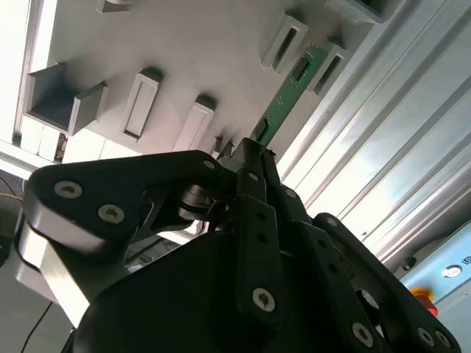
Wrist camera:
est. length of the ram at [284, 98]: 60 millimetres
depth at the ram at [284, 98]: 162 millimetres
